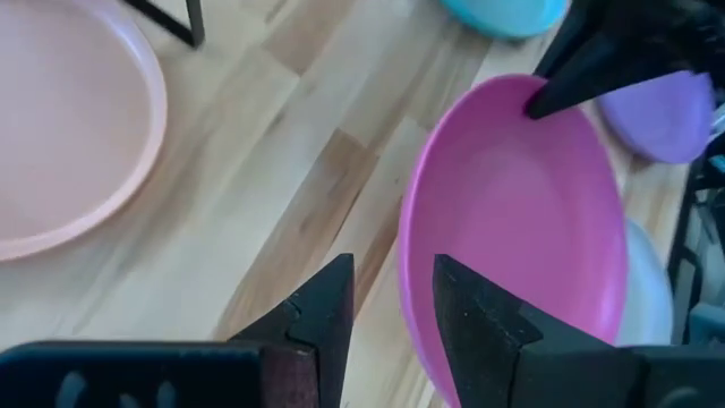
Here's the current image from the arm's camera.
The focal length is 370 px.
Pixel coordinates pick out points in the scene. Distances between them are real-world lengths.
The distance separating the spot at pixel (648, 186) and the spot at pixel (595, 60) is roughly 32.8 centimeters.
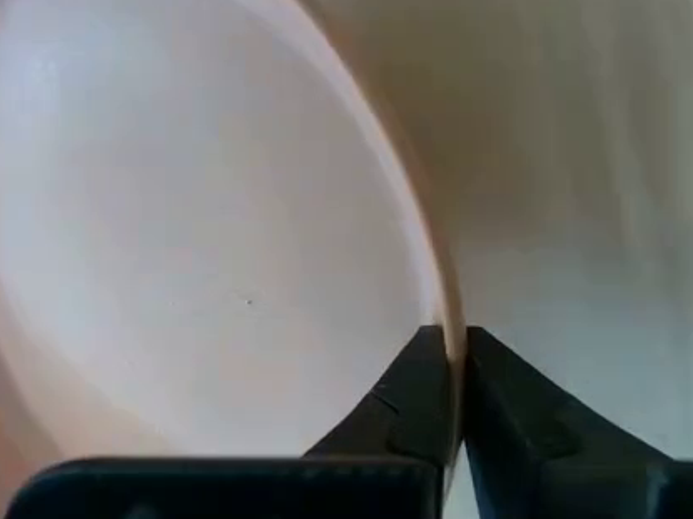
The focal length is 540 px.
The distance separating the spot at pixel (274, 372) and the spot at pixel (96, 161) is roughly 7.2 centimeters.
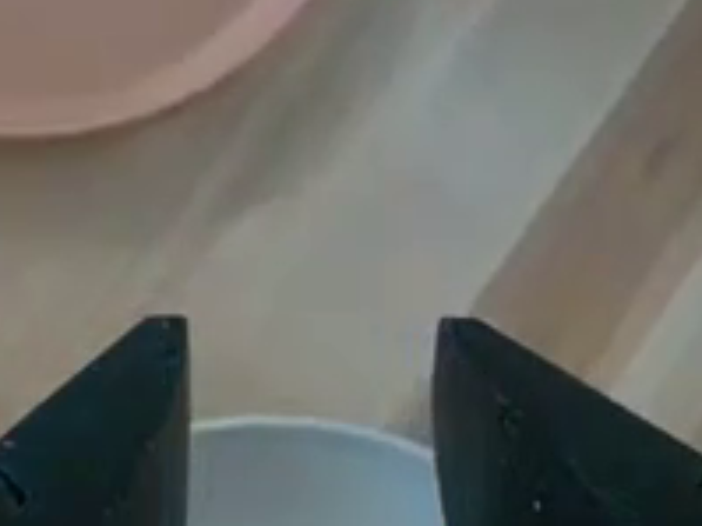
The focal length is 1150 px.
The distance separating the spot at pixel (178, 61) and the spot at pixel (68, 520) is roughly 24.0 centimeters.
